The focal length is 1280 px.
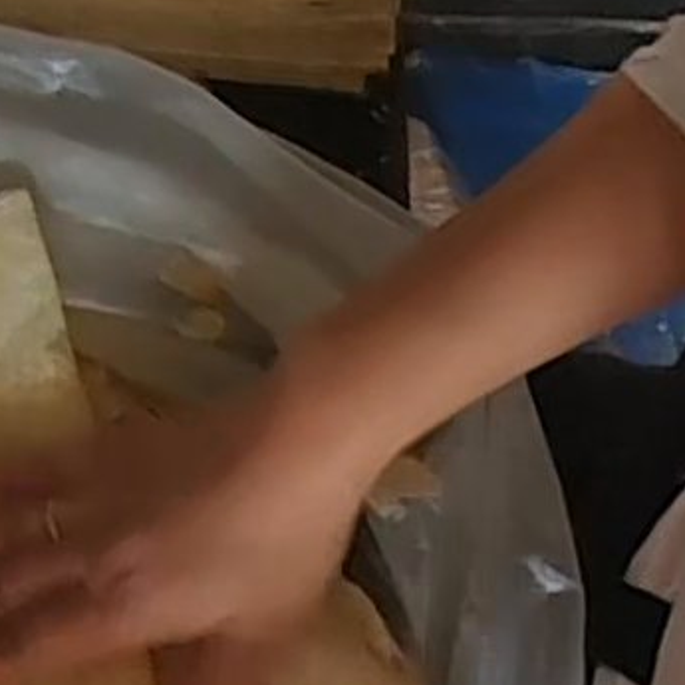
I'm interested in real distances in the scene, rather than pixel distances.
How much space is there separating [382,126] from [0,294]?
0.202m

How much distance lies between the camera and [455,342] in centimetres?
40.8

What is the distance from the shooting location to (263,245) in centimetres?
49.5

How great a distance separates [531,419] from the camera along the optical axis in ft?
1.525

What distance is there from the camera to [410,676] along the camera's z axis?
1.504 feet

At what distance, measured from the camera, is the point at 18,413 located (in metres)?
0.483

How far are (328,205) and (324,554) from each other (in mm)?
146

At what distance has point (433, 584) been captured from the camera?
0.477 m

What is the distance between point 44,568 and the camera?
441mm

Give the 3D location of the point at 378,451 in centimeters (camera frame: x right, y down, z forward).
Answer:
(1.1, 3.4, 41.4)

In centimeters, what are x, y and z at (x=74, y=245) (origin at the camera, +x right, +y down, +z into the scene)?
(-10.5, -3.8, 50.0)

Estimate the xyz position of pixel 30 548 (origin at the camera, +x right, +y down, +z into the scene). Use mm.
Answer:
(-107, 70, 449)

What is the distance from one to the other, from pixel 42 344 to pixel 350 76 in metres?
0.208

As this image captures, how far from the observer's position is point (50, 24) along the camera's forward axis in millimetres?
581

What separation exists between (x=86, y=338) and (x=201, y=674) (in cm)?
13.4

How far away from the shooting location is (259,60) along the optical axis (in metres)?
0.596

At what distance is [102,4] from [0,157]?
0.114 metres
